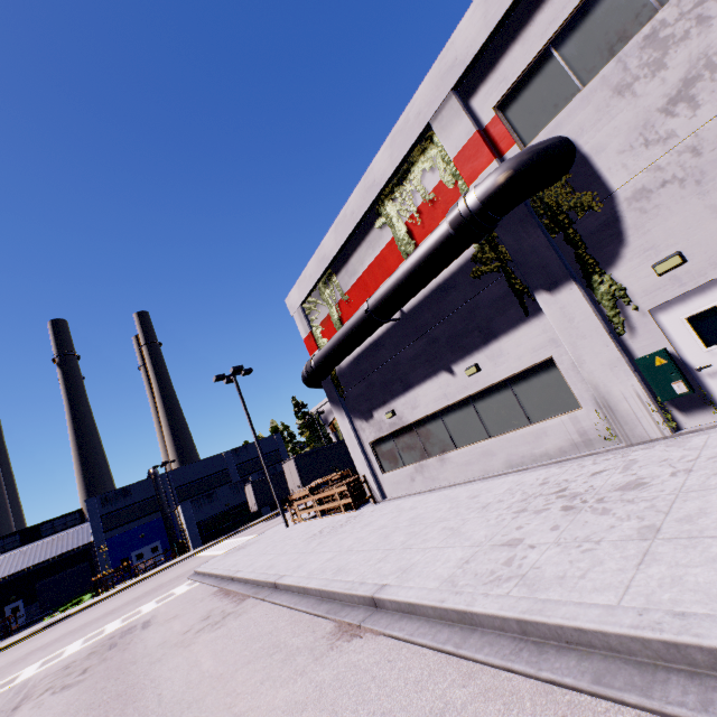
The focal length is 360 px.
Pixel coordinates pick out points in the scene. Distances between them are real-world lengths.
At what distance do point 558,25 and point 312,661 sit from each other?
13.0 meters

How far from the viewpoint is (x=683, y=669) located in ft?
8.71

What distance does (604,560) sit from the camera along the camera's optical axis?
159 inches

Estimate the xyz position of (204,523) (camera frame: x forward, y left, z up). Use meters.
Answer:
(39.78, 17.09, -18.34)

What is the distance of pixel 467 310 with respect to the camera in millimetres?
10891

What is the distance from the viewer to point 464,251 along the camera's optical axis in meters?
9.88

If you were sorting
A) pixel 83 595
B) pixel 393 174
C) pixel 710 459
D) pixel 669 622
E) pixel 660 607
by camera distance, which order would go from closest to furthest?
1. pixel 669 622
2. pixel 660 607
3. pixel 710 459
4. pixel 393 174
5. pixel 83 595

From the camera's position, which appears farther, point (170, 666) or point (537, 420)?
point (537, 420)

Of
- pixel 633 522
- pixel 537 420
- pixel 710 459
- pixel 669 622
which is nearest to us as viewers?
pixel 669 622

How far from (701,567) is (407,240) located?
10654 mm

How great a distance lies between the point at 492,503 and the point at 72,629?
88.3 feet

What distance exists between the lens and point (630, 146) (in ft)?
23.9

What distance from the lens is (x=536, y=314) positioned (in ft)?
30.7

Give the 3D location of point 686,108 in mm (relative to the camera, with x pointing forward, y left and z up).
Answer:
(6570, -6006, 4589)

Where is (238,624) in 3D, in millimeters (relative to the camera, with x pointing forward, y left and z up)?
(8461, 2842, -6280)

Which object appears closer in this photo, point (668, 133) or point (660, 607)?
point (660, 607)

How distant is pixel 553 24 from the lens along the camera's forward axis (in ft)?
25.8

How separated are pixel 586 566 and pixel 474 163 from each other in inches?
372

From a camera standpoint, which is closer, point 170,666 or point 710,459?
point 710,459

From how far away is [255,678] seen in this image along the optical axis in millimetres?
5543

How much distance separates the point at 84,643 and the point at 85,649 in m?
1.76

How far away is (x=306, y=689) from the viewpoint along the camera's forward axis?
4.66 meters

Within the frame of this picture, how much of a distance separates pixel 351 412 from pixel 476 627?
41.4ft
